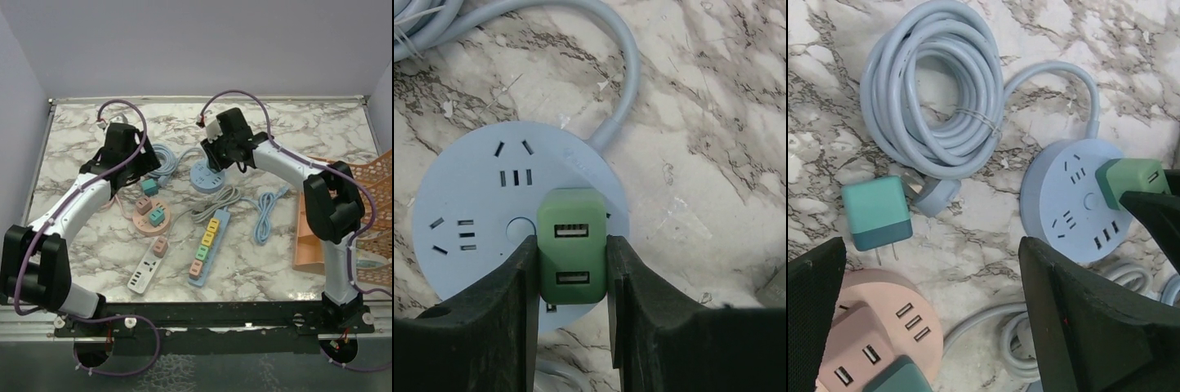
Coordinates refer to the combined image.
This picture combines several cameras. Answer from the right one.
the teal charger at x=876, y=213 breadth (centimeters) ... 4.2
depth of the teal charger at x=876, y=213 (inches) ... 9.4
